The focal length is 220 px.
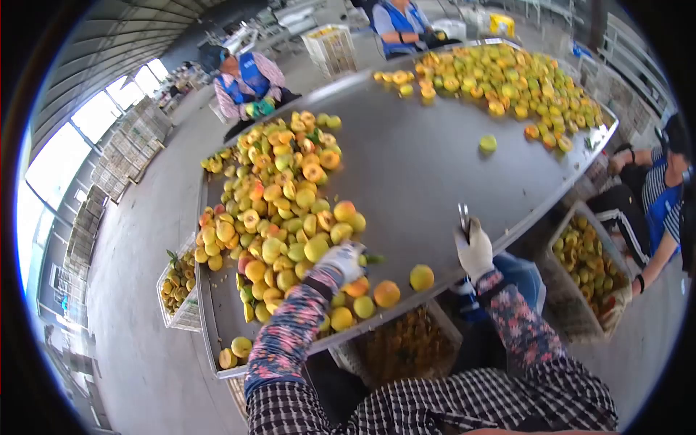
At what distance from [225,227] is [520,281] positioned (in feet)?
3.680

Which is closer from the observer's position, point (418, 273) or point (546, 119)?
point (418, 273)

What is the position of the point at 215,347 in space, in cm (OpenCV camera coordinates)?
(-45.4, 40.0, 52.4)

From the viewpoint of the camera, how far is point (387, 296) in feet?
1.653

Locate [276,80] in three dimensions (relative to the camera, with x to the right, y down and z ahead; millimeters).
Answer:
(-524, -913, 1165)

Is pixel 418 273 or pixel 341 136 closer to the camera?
pixel 418 273

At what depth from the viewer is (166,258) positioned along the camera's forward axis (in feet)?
4.829

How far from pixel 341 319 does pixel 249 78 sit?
4.756 feet

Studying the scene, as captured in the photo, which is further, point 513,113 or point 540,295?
point 513,113

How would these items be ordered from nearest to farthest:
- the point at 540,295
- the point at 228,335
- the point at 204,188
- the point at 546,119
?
the point at 540,295, the point at 228,335, the point at 546,119, the point at 204,188

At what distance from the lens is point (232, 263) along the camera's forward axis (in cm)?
71.3

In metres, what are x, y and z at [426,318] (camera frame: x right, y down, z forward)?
(0.278, 0.389, 0.819)

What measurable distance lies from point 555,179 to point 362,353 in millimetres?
996

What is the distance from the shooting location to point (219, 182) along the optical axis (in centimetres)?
106.4

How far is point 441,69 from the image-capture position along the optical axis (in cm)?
92.1

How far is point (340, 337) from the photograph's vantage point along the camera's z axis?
45.4 cm

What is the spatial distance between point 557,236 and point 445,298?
22.38 inches

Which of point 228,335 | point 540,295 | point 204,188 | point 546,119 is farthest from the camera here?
point 204,188

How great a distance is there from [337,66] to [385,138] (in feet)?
5.326

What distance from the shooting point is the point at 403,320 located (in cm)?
84.9

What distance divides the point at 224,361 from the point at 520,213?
0.992 meters

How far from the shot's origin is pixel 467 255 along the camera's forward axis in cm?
43.0

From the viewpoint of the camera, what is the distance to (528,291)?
0.610 metres
